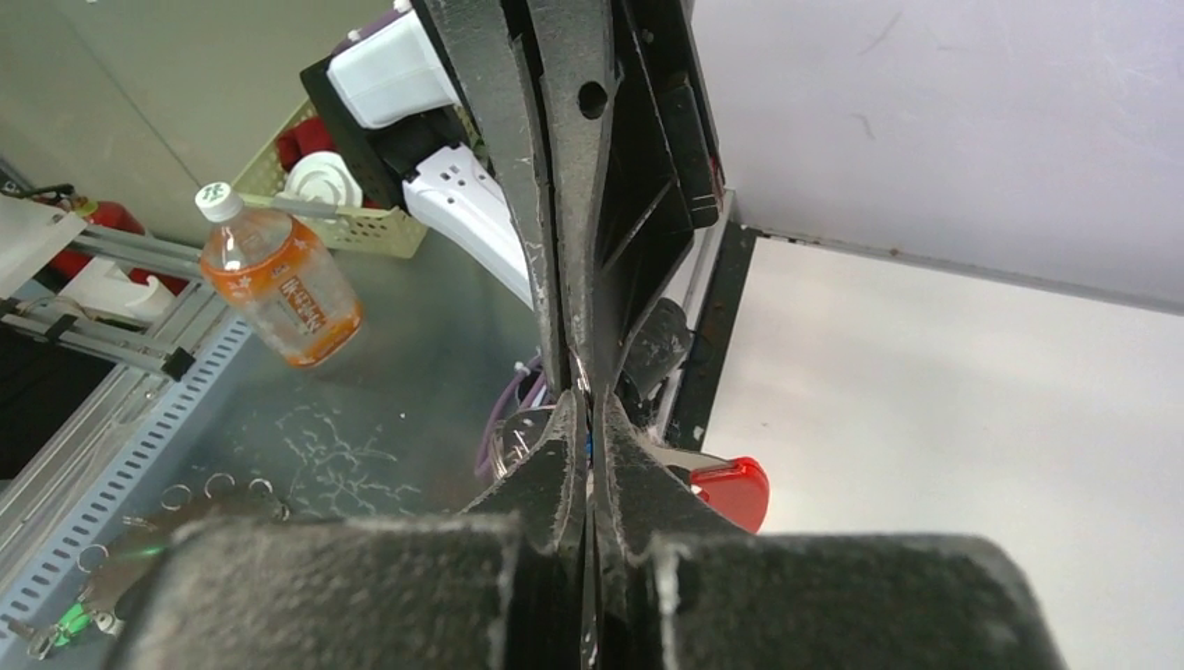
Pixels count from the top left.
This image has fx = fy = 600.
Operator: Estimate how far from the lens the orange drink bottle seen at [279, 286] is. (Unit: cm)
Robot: Its depth is about 53.1 cm.
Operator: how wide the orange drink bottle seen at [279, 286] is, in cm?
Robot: roughly 9.3 cm
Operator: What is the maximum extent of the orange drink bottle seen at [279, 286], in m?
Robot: About 0.190 m, I think.
